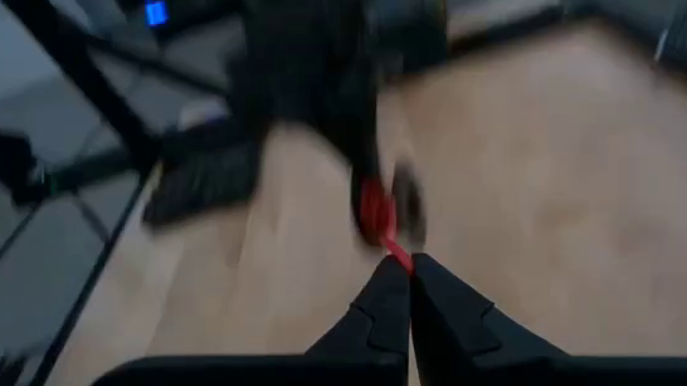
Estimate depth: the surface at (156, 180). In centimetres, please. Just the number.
66.8
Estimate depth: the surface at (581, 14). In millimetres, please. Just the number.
580
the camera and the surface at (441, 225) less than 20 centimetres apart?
no
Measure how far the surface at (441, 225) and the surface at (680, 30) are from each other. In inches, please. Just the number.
14.8
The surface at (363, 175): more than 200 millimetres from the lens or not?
yes
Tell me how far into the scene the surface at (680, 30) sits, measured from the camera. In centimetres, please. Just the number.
45.1
